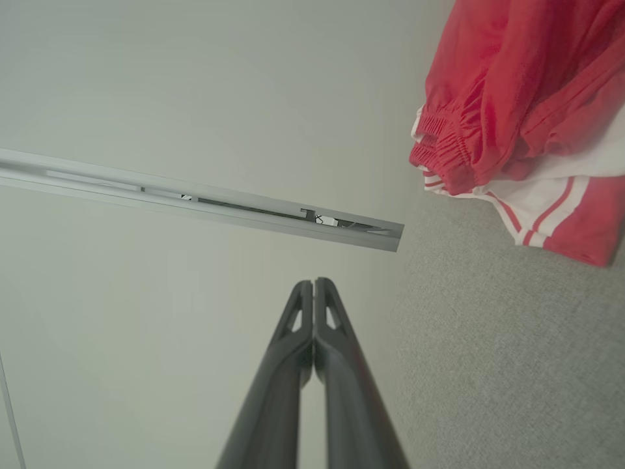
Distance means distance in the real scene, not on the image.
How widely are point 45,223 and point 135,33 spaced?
45.0 cm

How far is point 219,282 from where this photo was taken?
77.1cm

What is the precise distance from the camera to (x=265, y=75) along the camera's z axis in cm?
66.6

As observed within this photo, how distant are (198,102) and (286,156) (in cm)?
20.6

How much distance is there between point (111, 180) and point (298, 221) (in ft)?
1.388

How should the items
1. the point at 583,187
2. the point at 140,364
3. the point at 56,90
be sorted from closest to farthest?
1. the point at 583,187
2. the point at 56,90
3. the point at 140,364

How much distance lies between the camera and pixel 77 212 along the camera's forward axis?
71.5cm

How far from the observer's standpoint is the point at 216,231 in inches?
29.53

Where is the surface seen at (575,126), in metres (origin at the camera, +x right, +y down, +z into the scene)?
(0.158, -0.065, 0.194)

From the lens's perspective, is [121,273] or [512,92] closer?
[512,92]

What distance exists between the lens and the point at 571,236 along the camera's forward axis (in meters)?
0.191

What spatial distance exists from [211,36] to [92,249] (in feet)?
1.738

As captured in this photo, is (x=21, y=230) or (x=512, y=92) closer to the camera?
(x=512, y=92)

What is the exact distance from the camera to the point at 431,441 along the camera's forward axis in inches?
9.43

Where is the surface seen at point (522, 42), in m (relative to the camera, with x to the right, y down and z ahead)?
(0.126, -0.116, 0.199)

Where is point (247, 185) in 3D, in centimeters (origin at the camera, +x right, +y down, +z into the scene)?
(-14.6, -10.8, 72.7)

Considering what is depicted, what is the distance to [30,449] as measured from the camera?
32.56 inches

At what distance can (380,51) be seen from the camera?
0.656 metres

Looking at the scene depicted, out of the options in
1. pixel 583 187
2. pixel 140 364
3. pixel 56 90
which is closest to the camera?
pixel 583 187

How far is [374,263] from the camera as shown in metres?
0.763

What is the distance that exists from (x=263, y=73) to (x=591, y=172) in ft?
2.003

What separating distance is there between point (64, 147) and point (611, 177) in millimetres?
877

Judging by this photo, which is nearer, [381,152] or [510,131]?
[510,131]
